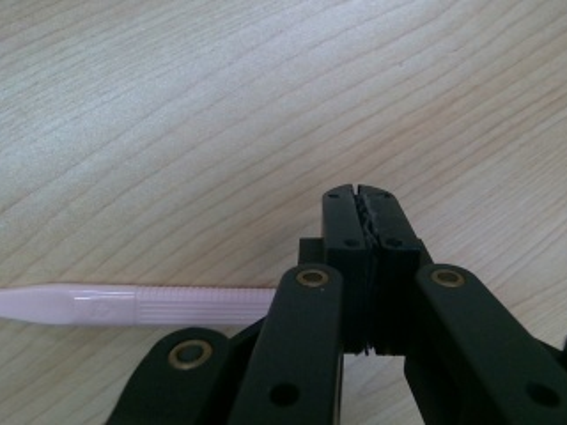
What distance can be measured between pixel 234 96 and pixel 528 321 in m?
0.143

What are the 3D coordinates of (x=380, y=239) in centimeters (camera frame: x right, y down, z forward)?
(2.1, 0.6, 8.0)

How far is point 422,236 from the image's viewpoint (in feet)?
0.450

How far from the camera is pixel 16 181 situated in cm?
11.8

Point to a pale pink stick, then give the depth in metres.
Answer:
[101, 303], 0.124 metres

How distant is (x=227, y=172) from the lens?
0.126 m

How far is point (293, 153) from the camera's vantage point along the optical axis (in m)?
0.128

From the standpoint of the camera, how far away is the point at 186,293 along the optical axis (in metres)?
0.127

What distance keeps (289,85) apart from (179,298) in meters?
0.077

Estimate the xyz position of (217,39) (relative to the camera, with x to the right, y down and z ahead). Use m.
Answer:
(-0.020, -0.054, 0.122)

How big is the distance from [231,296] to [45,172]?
0.067 m

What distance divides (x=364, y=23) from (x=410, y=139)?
4.2 cm

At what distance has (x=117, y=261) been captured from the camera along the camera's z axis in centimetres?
12.4

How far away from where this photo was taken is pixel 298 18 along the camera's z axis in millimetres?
124

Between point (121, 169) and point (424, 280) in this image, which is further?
point (121, 169)

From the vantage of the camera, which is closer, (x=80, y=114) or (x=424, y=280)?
(x=424, y=280)

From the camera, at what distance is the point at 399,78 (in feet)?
0.428
